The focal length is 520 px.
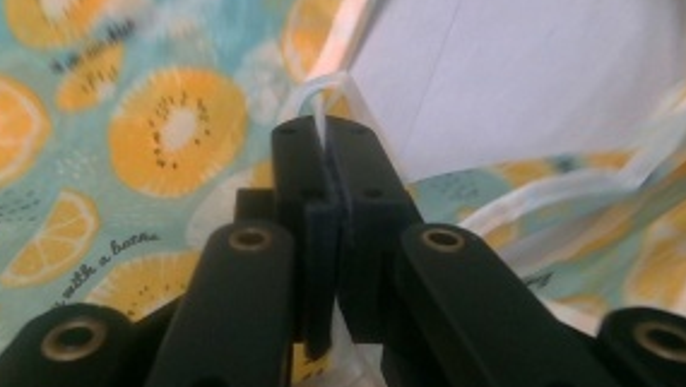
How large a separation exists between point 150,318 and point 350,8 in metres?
0.136

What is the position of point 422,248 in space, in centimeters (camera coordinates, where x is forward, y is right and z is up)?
(8.2, 1.2, -0.9)

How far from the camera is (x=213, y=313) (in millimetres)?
65

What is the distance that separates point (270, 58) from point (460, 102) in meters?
0.063

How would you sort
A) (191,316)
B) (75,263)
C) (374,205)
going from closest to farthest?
(191,316) → (374,205) → (75,263)

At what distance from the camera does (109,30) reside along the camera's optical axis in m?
0.170

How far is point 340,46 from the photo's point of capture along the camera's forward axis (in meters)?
0.174

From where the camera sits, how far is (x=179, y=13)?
0.573 feet

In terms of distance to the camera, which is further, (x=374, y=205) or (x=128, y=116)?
(x=128, y=116)

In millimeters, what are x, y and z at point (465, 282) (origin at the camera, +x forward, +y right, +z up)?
(74, 17, -12)

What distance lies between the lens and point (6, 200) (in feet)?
0.500

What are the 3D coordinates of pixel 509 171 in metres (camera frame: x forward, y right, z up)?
(0.161, 0.048, 0.006)

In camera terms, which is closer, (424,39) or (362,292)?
(362,292)

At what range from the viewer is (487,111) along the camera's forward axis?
0.572 feet

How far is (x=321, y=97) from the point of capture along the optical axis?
0.532 feet

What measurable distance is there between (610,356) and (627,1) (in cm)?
16.3

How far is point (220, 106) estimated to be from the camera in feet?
0.540

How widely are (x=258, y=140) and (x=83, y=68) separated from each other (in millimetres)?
65

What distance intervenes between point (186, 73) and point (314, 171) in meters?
0.088

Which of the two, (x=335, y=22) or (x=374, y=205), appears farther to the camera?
(x=335, y=22)

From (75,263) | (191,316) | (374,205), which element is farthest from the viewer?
(75,263)

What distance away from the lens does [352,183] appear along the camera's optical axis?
97 millimetres

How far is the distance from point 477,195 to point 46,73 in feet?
0.468
